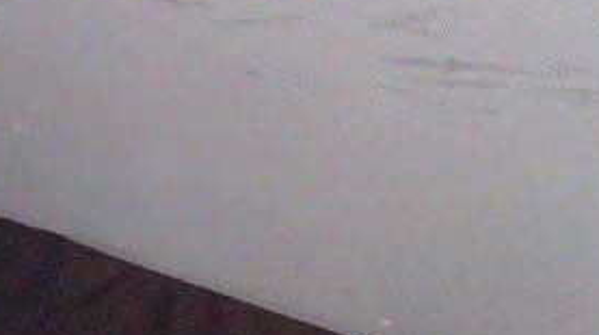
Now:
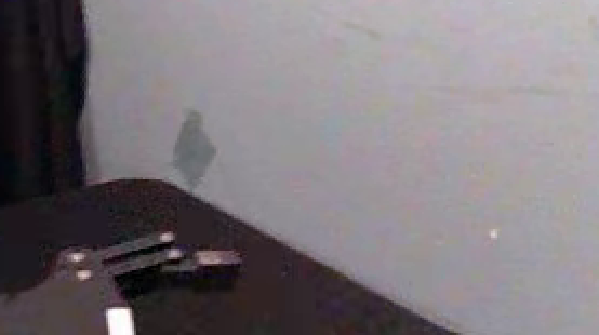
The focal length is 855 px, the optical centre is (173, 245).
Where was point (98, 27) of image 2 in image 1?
out of view
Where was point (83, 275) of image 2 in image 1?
out of view
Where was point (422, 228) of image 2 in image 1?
out of view
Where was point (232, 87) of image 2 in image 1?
out of view
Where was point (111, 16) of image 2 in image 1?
out of view
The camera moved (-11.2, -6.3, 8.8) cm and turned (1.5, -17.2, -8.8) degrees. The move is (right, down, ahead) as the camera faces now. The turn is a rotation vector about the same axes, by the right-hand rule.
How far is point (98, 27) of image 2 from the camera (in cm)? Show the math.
Match in image 1: out of view, so can't triangulate
Estimated depth ~ 87.7 cm
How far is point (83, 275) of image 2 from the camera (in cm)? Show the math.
Match in image 1: out of view, so can't triangulate
Estimated depth ~ 34.0 cm
